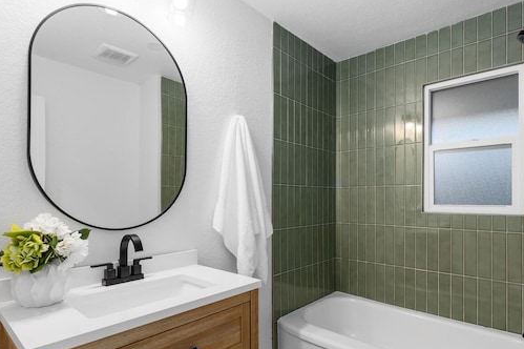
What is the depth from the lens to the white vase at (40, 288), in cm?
102.6
